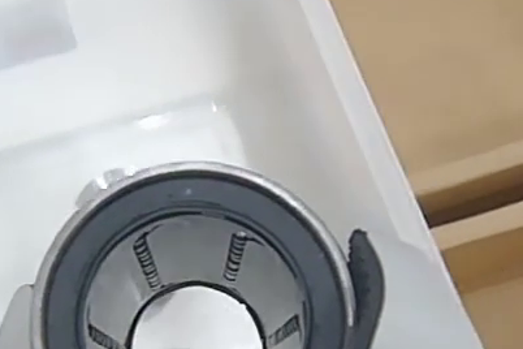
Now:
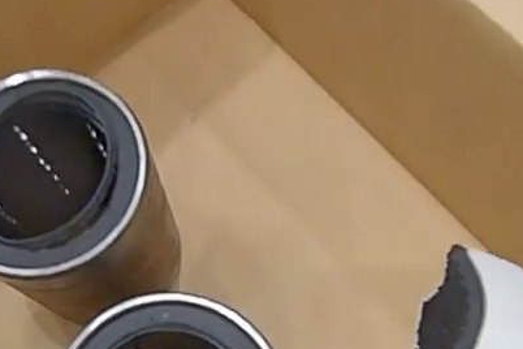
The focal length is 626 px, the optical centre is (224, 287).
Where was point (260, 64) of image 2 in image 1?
out of view
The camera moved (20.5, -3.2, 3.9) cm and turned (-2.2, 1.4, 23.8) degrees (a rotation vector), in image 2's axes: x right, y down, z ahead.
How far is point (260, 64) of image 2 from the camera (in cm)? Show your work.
Same point in image 1: out of view, so can't triangulate
Estimated depth ≈ 22.3 cm
